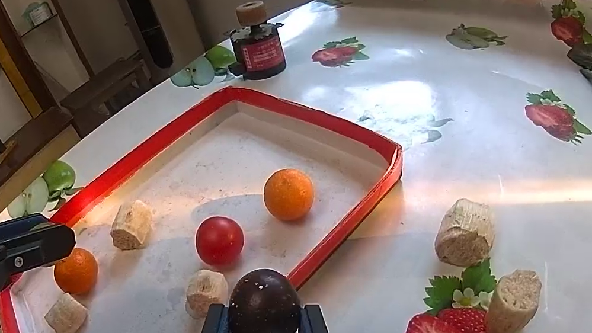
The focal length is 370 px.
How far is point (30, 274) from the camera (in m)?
0.29
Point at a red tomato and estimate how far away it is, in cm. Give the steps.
Position in the image: (220, 240)
Edges: (195, 235), (242, 250)
Apparent span = sqrt((242 - 195)^2 + (250 - 235)^2) = 49 px
Physical span ≈ 3.2 cm
Distance = focal length * physical span / apparent span = 370 * 3.2 / 49 = 24.2 cm
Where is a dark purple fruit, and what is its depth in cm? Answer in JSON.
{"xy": [264, 307], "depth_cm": 11.9}
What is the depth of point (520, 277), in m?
0.15
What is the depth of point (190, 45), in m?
1.90
